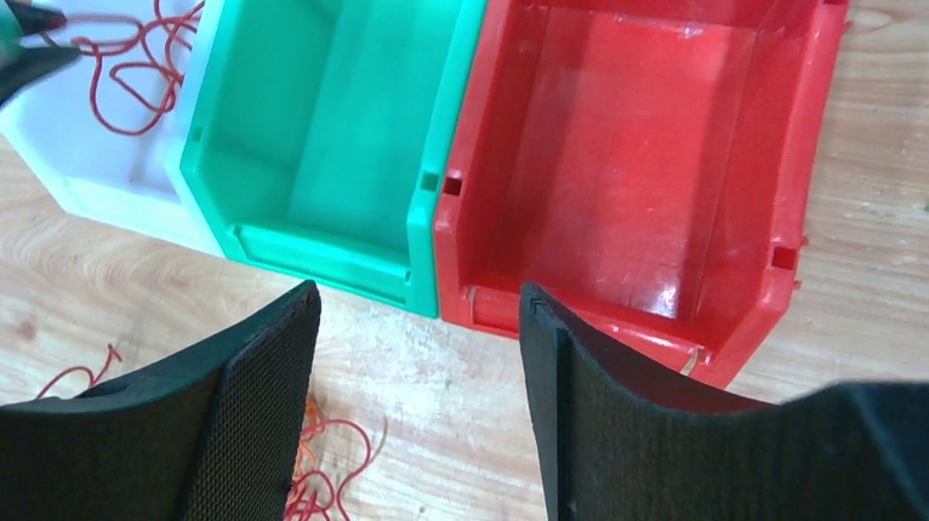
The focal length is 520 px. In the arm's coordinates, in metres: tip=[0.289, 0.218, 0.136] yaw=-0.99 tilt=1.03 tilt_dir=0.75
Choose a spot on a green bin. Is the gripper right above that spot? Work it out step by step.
Green bin: at (331, 97)
Spot straight below the gripper: (476, 298)
Error right in the picture ≈ -0.092 m
Error up in the picture ≈ 0.114 m
Picture right, in the arm's axes = (cos(yaw), sin(yaw)) = (cos(-0.99), sin(-0.99)) = (0.549, -0.836)
Picture up, in the arm's axes = (-sin(yaw), cos(yaw)) = (0.836, 0.549)
Move = error right × picture right + error up × picture up = -0.092 × (0.549, -0.836) + 0.114 × (0.836, 0.549) = (0.045, 0.139) m
New position = tip + move = (0.289, 0.218) + (0.045, 0.139) = (0.334, 0.357) m
Distance to move = √(0.045² + 0.139²) = 0.146 m
Lined up (within 0.02 m)? 0.146 ≥ 0.02, so no
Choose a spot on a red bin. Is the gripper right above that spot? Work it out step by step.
Red bin: at (634, 121)
Spot straight below the gripper: (476, 298)
Error right in the picture ≈ 0.072 m
Error up in the picture ≈ 0.086 m
Picture right, in the arm's axes = (cos(yaw), sin(yaw)) = (cos(-0.99), sin(-0.99)) = (0.549, -0.836)
Picture up, in the arm's axes = (-sin(yaw), cos(yaw)) = (0.836, 0.549)
Move = error right × picture right + error up × picture up = 0.072 × (0.549, -0.836) + 0.086 × (0.836, 0.549) = (0.111, -0.013) m
New position = tip + move = (0.289, 0.218) + (0.111, -0.013) = (0.400, 0.205) m
Distance to move = √(0.111² + (-0.013)²) = 0.112 m
Lined up (within 0.02 m)? 0.112 ≥ 0.02, so no
